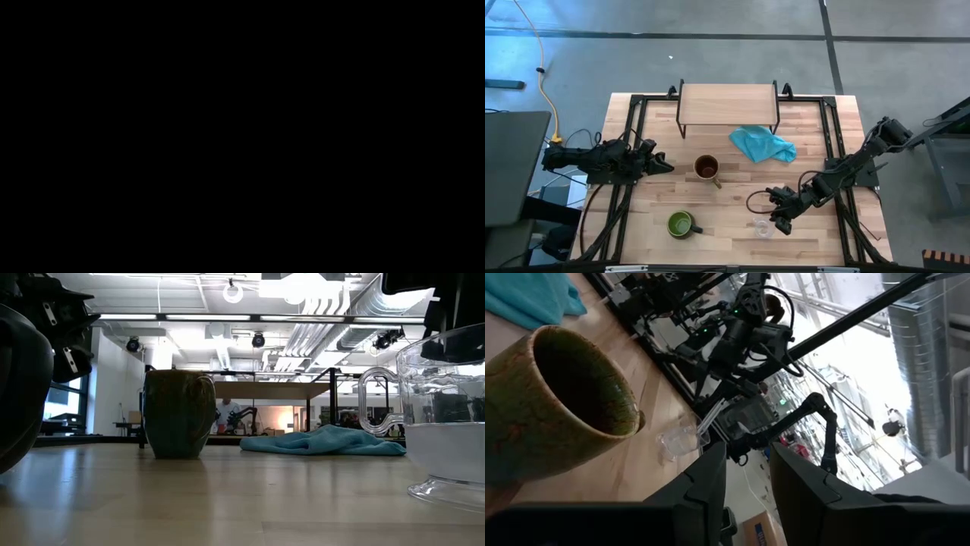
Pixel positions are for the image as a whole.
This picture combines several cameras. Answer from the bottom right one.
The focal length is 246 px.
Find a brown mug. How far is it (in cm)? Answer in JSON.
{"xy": [554, 402], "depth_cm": 14.6}
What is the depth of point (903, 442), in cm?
391.9
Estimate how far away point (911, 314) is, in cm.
243.7
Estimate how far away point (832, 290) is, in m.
4.236
